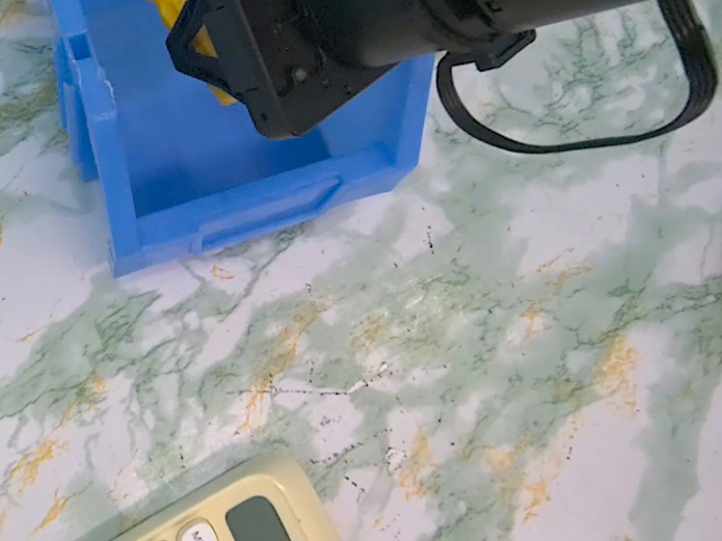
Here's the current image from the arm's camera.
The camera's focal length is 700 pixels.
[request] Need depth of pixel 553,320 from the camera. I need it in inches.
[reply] 16.6
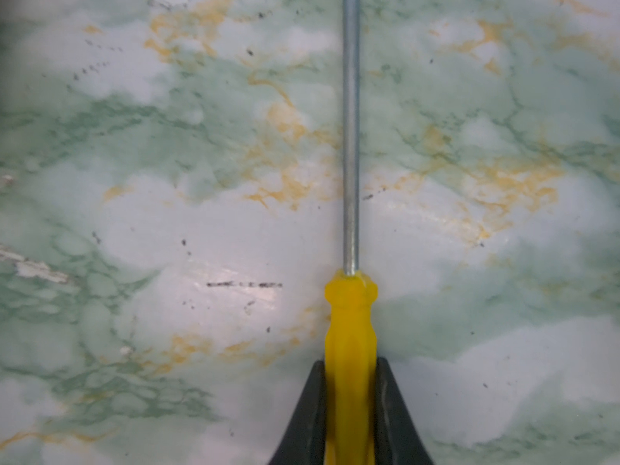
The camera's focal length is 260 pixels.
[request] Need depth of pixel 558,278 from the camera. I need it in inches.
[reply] 3.3
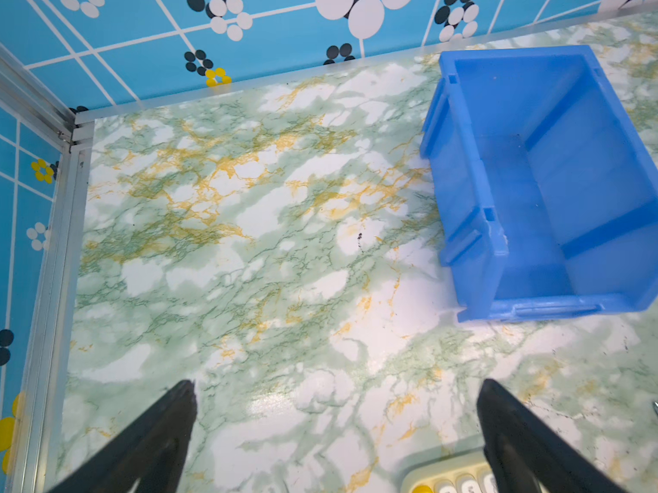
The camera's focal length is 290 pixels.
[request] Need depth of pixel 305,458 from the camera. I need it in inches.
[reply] 10.7
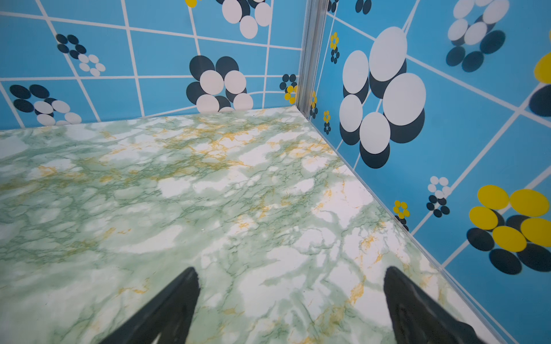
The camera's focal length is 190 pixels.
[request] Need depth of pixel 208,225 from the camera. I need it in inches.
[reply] 10.2
